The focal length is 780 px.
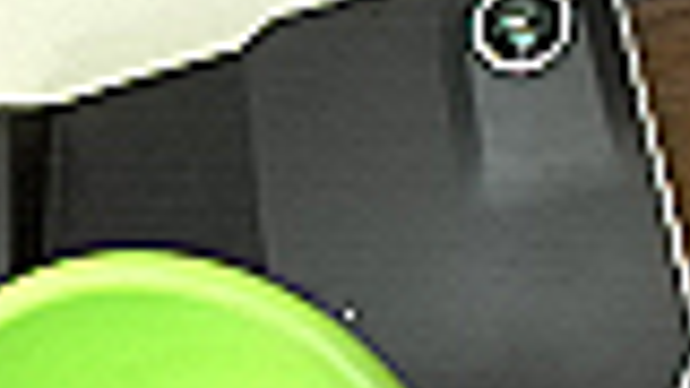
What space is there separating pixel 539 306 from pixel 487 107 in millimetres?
116

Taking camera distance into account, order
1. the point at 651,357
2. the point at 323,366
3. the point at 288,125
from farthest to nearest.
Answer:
the point at 288,125 → the point at 651,357 → the point at 323,366

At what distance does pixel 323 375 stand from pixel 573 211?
296 millimetres

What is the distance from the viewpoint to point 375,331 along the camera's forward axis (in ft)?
1.44

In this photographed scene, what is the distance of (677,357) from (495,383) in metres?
0.09

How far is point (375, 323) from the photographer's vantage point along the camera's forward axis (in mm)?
440

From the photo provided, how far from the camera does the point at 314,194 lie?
47.0 cm

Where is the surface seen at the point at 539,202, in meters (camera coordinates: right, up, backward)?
(0.105, -0.005, -0.426)

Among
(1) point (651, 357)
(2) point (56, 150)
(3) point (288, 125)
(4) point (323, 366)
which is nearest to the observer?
(4) point (323, 366)

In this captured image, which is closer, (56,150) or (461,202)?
(461,202)

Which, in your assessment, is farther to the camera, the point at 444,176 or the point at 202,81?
the point at 202,81

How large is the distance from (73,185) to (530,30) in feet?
1.15

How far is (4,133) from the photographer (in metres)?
0.57

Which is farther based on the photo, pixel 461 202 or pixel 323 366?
pixel 461 202

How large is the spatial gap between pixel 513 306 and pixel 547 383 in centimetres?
4.5

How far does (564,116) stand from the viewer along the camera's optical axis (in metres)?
0.43

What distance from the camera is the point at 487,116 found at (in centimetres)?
44.6

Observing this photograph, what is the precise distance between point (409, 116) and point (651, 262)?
0.16 metres

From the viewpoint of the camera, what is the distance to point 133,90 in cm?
59.7

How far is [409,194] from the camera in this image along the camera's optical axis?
45.2cm

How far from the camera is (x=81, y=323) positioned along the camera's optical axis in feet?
0.51

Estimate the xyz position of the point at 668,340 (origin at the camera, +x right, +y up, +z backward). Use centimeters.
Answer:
(16.1, -7.3, -38.5)

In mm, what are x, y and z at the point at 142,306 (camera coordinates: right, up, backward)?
(-40, -22, -153)
